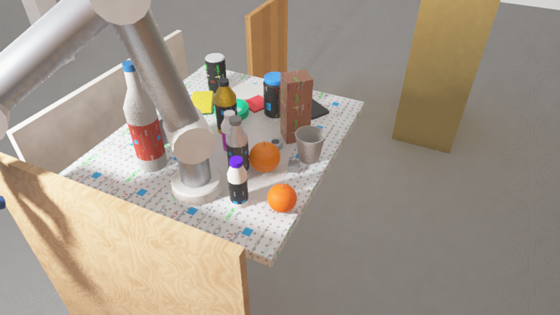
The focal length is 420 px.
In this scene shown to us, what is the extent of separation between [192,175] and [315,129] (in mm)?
362

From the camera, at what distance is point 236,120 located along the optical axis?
1005mm

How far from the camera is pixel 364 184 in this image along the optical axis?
2.357m

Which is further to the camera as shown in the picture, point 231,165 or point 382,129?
point 382,129

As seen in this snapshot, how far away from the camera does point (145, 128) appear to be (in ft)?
3.366

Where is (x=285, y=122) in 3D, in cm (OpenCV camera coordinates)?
(1.7, -9.9, 116.7)

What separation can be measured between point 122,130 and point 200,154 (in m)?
0.447

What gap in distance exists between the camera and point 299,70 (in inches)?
44.74

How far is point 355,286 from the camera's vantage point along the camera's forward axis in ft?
6.047

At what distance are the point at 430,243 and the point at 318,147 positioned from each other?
1.213m

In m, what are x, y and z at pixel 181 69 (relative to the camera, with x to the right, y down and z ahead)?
(-0.387, -0.347, 1.630)

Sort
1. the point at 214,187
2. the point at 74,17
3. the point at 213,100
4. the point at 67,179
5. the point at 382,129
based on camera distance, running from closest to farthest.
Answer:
the point at 74,17
the point at 67,179
the point at 214,187
the point at 213,100
the point at 382,129

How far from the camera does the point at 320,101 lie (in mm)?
1393

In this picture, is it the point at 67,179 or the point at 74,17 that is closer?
the point at 74,17

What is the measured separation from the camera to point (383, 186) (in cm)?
234.5

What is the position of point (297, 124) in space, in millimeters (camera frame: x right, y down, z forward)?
(49, -93, 1176)

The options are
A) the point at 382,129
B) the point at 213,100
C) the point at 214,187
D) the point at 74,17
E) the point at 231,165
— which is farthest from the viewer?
the point at 382,129

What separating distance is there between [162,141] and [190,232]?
1.443 ft

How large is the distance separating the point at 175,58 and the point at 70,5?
2.979 feet

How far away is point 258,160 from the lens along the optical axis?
1066 mm

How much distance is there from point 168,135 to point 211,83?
51.9cm

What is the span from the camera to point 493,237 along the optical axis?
206.2 cm

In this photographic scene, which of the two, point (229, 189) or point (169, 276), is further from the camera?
point (229, 189)
